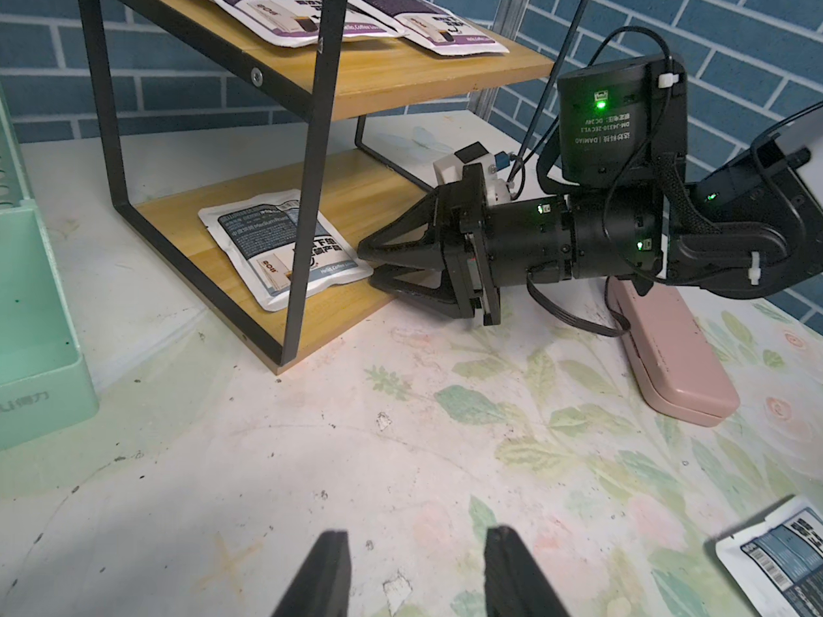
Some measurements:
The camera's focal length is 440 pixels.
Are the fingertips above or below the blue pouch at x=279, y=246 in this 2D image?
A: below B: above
A
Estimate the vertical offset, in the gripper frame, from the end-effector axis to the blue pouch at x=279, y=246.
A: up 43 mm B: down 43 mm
B
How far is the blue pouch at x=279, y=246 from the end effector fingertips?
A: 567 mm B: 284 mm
B
